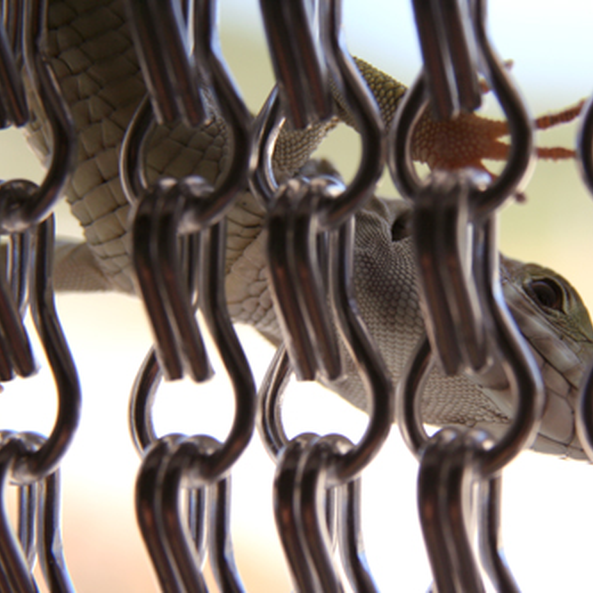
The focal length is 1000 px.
**Range to the curved metal loop near (57, 367), in centimetres? Round it.**
8

**What's the depth of the spot at pixel (447, 29) in this frame, in centimetres? Round it.**
7

**Please report the distance between the lens and the spot at pixel (32, 294). Measure in centimetres. Round it.**
8

**The spot at pixel (173, 479) — depth, in centimetres? Round it.**
7

**Let me know the depth of the spot at pixel (479, 145). Measure in centimetres. Round it.**
10

**In the actual world, the curved metal loop near (57, 367) is how far from the spot at pixel (447, 29), in centimetres? Round it.**
4

